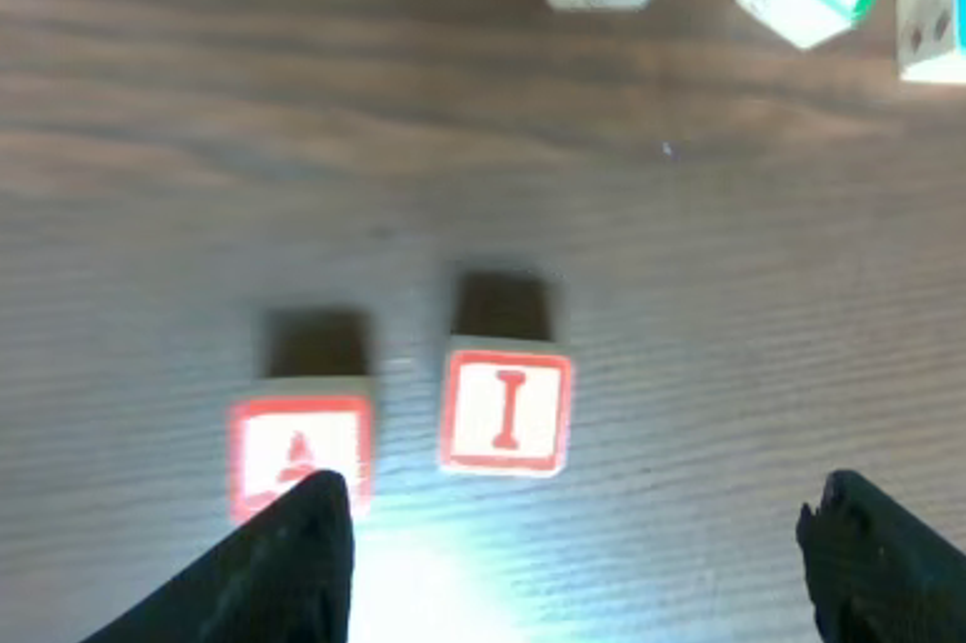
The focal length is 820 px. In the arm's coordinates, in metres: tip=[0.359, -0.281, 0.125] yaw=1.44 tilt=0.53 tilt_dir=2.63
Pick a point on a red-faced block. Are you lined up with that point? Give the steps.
Red-faced block: at (511, 379)
Where the gripper would land: (478, 382)
Offset right in the image: about 0.008 m
Offset up in the image: about 0.000 m
Image right, in the arm's axes = (cos(yaw), sin(yaw)) = (cos(1.44), sin(1.44)) = (0.130, 0.991)
Image up, in the arm's axes = (-sin(yaw), cos(yaw)) = (-0.991, 0.130)
Move = offset right * image right + offset up * image up = 0.008 * (0.130, 0.991) + 0.000 * (-0.991, 0.130) = (0.001, 0.008) m
Goal = tip + move = (0.359, -0.281) + (0.001, 0.008) = (0.360, -0.273) m
Distance to move = sqrt(0.001^2 + 0.008^2) = 0.008 m
Lined up (within 0.02 m)? 0.008 < 0.02, so yes
